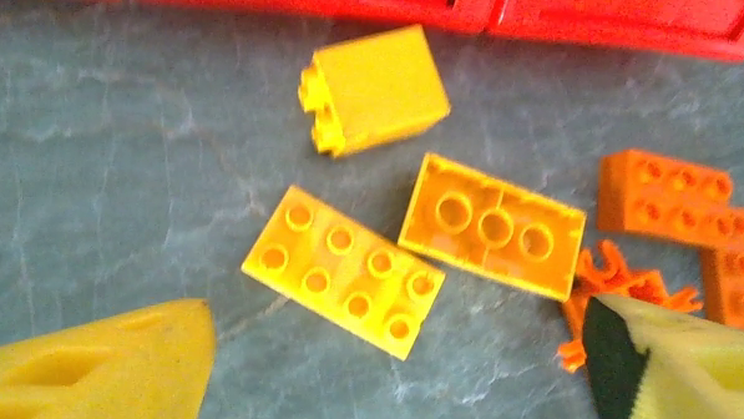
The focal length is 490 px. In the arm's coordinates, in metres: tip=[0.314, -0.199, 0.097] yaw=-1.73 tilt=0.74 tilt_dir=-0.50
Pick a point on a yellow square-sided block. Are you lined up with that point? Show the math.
Yellow square-sided block: pixel (312, 255)
Spot straight below the gripper: (332, 295)
Error right in the image: about -0.007 m
Error up in the image: about 0.014 m
Image right, in the arm's axes = (cos(yaw), sin(yaw)) = (cos(-1.73), sin(-1.73)) = (-0.159, -0.987)
Image up, in the arm's axes = (-sin(yaw), cos(yaw)) = (0.987, -0.159)
Move = error right * image right + error up * image up = -0.007 * (-0.159, -0.987) + 0.014 * (0.987, -0.159) = (0.015, 0.005) m
Goal = tip + move = (0.314, -0.199) + (0.015, 0.005) = (0.329, -0.194) m
Length of the move = sqrt(0.015^2 + 0.005^2) = 0.016 m
Lined up (within 0.02 m)? 0.016 < 0.02, so yes
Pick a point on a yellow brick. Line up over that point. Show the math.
Yellow brick: pixel (475, 221)
Spot straight below the gripper: (332, 295)
Error right in the image: about 0.047 m
Error up in the image: about 0.025 m
Image right, in the arm's axes = (cos(yaw), sin(yaw)) = (cos(-1.73), sin(-1.73)) = (-0.159, -0.987)
Image up, in the arm's axes = (-sin(yaw), cos(yaw)) = (0.987, -0.159)
Move = error right * image right + error up * image up = 0.047 * (-0.159, -0.987) + 0.025 * (0.987, -0.159) = (0.017, -0.050) m
Goal = tip + move = (0.314, -0.199) + (0.017, -0.050) = (0.331, -0.249) m
Length of the move = sqrt(0.017^2 + (-0.050)^2) = 0.053 m
Lined up before moving (within 0.02 m)? 0.053 >= 0.02, so no
